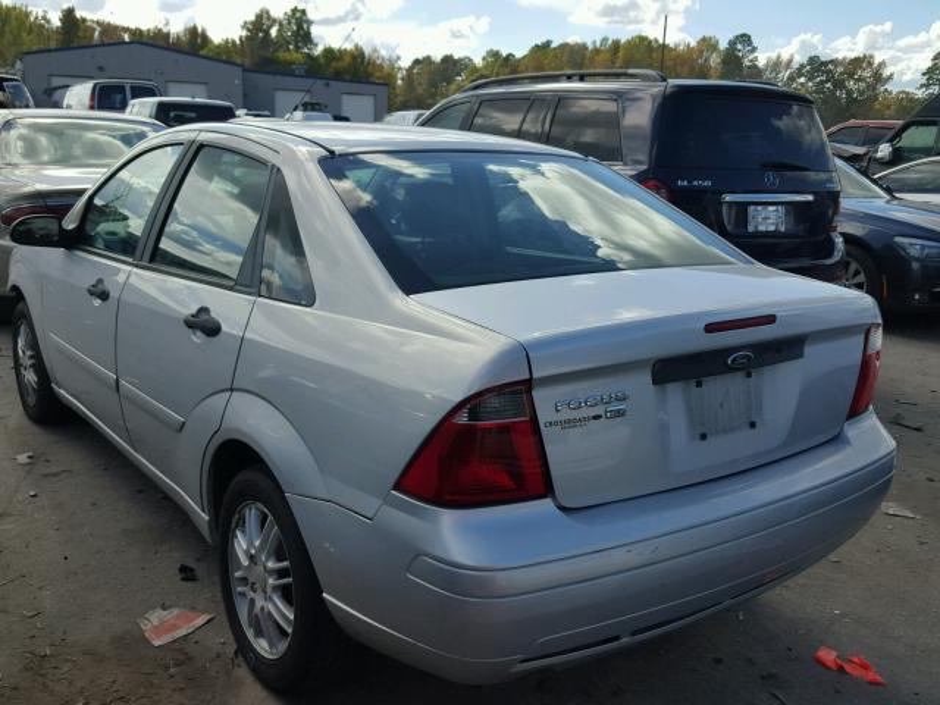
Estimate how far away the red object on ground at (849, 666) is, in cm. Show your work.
Opposite edges: (813, 655), (885, 681)
Physical size ≈ 24.8 cm
Size in pixels = √((885 - 813)² + (681 - 655)²) = 77 px
Focal length ≈ 890 px
Distance from the camera = focal length · physical size / size in pixels = 890 · 24.8 / 77 = 286.6 cm
